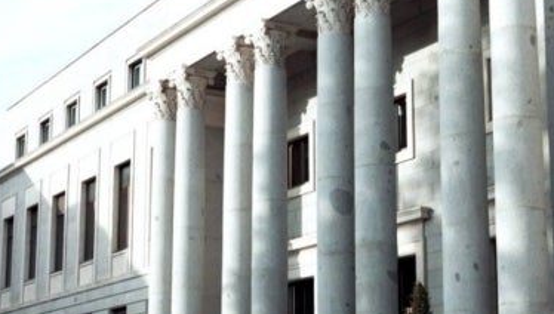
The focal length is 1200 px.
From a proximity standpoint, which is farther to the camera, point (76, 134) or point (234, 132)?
point (76, 134)

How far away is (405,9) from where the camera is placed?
93.5ft

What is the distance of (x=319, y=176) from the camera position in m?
26.0

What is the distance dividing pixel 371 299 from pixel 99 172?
728 inches

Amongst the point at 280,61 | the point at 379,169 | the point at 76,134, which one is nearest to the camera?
the point at 379,169

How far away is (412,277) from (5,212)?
999 inches

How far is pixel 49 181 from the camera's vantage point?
44309 mm

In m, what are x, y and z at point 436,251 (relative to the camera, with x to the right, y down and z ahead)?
(3.41, 2.02, 26.09)

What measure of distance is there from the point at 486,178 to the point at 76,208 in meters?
21.5

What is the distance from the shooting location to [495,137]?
21873mm

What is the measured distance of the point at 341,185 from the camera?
84.5ft

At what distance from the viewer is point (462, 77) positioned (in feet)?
74.4

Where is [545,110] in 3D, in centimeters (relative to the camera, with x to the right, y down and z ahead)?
(492, -85, 2258)

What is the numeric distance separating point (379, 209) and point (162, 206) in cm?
1020

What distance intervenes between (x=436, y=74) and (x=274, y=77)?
3839 millimetres

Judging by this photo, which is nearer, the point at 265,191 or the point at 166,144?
the point at 265,191

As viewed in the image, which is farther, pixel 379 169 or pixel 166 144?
pixel 166 144

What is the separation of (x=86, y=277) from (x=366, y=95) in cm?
1810

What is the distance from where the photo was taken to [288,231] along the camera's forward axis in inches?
1194

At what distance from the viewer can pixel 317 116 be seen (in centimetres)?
2636

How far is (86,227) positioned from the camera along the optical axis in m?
41.2

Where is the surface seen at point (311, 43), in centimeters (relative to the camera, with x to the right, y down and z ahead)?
(86, -281, 3024)

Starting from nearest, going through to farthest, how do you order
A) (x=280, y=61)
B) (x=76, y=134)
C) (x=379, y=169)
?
(x=379, y=169)
(x=280, y=61)
(x=76, y=134)
